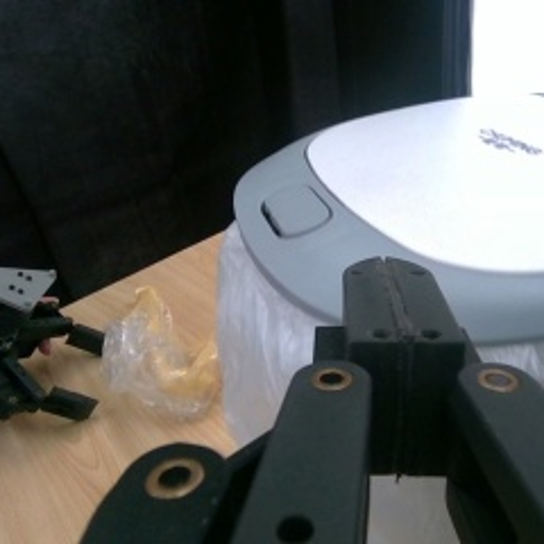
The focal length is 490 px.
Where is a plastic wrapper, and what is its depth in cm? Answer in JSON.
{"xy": [153, 368], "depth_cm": 40.4}
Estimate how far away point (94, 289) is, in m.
1.370
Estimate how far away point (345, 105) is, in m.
1.710
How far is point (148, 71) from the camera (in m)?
1.249
